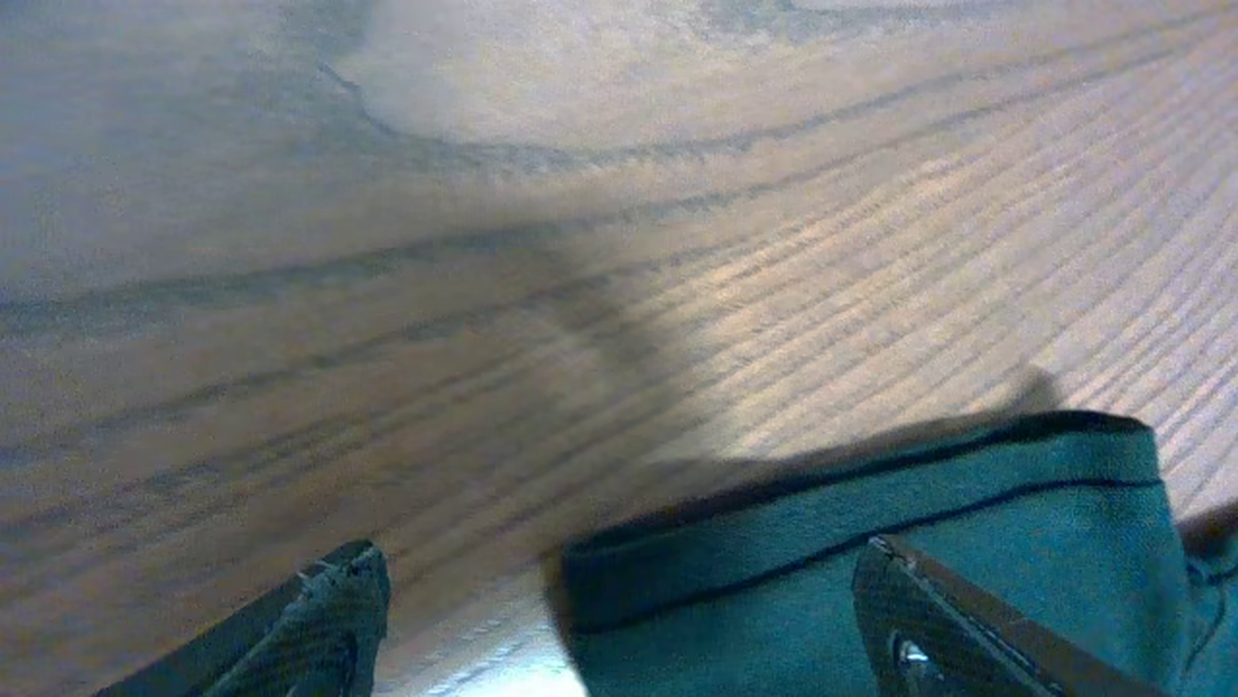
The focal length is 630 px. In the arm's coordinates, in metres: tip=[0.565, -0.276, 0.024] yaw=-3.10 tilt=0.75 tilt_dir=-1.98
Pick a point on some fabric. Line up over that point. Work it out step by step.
Fabric: pixel (710, 597)
Spot straight below the gripper: (567, 553)
Error right in the image ≈ 0.029 m
Error up in the image ≈ -0.009 m
Image right, in the arm's axes = (cos(yaw), sin(yaw)) = (cos(-3.10), sin(-3.10)) = (-0.999, -0.042)
Image up, in the arm's axes = (-sin(yaw), cos(yaw)) = (0.042, -0.999)
Move = error right × image right + error up × image up = 0.029 × (-0.999, -0.042) + (-0.009) × (0.042, -0.999) = (-0.029, 0.008) m
New position = tip + move = (0.565, -0.276) + (-0.029, 0.008) = (0.536, -0.268) m
Distance to move = √((-0.029)² + 0.008²) = 0.030 m
Lined up already (within 0.02 m)? 0.030 ≥ 0.02, so no
